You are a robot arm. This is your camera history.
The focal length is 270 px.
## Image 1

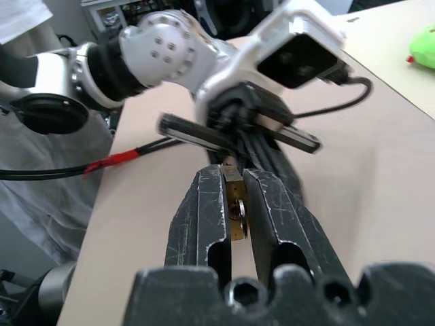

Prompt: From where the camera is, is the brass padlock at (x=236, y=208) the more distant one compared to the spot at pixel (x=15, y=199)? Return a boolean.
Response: False

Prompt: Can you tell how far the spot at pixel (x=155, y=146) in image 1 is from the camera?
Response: 13.5 inches.

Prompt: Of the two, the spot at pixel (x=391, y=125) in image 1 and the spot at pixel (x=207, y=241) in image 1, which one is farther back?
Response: The spot at pixel (x=391, y=125) in image 1.

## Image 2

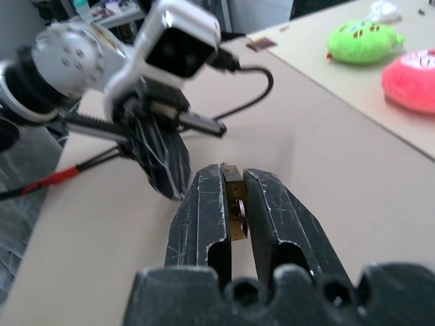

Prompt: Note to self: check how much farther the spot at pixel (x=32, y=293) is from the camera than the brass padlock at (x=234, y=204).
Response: 4.9 inches.

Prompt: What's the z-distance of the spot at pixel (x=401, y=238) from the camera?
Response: 7.2 inches.

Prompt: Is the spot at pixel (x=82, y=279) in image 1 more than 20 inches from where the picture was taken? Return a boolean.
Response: False

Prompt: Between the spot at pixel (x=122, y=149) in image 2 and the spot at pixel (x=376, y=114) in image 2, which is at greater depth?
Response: The spot at pixel (x=376, y=114) in image 2.

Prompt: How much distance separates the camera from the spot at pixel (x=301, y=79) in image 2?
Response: 15.8 inches.

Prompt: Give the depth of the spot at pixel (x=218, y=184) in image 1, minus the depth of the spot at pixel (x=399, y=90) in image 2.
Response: -7.9 inches.

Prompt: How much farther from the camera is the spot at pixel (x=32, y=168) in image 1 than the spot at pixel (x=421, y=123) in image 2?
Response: 12.1 inches.

